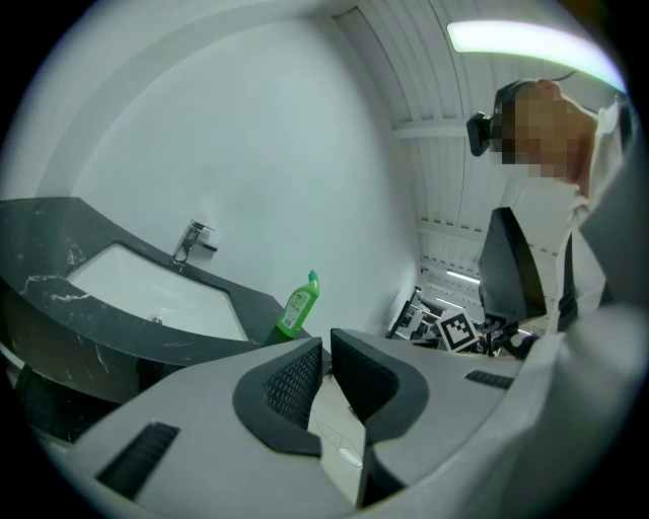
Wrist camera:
the spot at (219, 354)/the spot at (257, 293) farther from lens: the spot at (257, 293)
3D dist the spot at (318, 272) to the spot at (364, 125): 1166 mm
real distance the spot at (257, 293) to the spot at (338, 226): 672 mm
